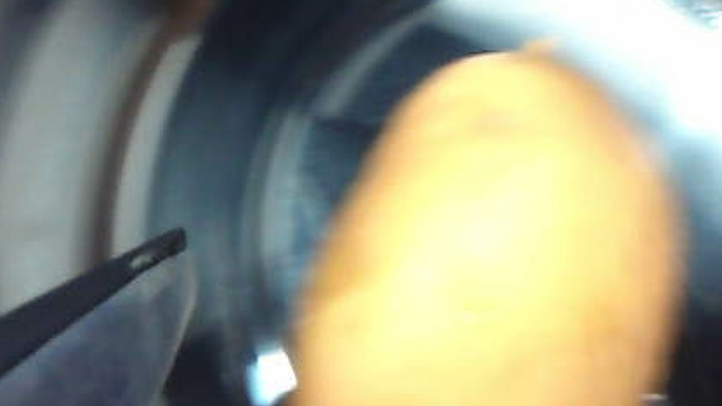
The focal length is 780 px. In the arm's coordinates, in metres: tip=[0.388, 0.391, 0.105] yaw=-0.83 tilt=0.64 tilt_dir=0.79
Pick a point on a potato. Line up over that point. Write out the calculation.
Potato: pixel (490, 294)
Where the gripper would land: (467, 251)
Offset right in the picture: about 0.004 m
Offset up in the picture: about -0.008 m
Picture right, in the arm's axes = (cos(yaw), sin(yaw)) = (cos(-0.83), sin(-0.83)) = (0.675, -0.738)
Picture up, in the arm's axes = (-sin(yaw), cos(yaw)) = (0.738, 0.675)
Move = offset right * picture right + offset up * picture up = 0.004 * (0.675, -0.738) + (-0.008) * (0.738, 0.675) = (-0.003, -0.008) m
New position = tip + move = (0.388, 0.391) + (-0.003, -0.008) = (0.385, 0.383) m
Length of the move = sqrt((-0.003)^2 + (-0.008)^2) = 0.009 m
Lined up already (within 0.02 m)? 0.009 < 0.02, so yes
